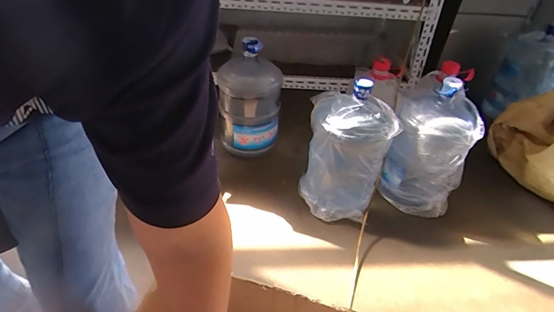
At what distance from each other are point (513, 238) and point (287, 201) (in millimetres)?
788

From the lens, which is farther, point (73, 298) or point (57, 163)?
point (73, 298)

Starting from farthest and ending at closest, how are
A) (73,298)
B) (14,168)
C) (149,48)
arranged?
(73,298) > (14,168) > (149,48)

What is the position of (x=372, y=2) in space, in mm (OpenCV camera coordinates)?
(332, -531, 1177)

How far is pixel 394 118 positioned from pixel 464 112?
243 millimetres

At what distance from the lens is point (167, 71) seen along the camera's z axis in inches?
6.78

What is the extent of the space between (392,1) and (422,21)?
0.451ft

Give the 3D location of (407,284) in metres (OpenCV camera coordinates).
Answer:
(0.394, 0.389, 1.027)

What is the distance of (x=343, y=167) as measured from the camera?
1086mm

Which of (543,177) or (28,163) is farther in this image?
(543,177)

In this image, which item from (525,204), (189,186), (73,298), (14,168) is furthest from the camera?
(525,204)

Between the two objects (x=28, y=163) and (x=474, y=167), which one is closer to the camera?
(x=28, y=163)

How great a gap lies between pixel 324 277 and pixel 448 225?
1.614 feet

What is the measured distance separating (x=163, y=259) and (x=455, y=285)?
1.04 metres

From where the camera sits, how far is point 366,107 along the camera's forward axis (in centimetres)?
101.3

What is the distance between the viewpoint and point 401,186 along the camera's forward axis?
47.49 inches

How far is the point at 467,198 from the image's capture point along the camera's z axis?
1363 millimetres

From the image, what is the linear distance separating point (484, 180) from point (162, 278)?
1.40 meters

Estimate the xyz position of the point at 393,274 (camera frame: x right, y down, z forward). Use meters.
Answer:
(0.360, 0.368, 1.051)

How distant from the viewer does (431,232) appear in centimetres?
117.2

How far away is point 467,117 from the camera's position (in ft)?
3.47

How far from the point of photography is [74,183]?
1.348 ft

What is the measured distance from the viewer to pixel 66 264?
433mm
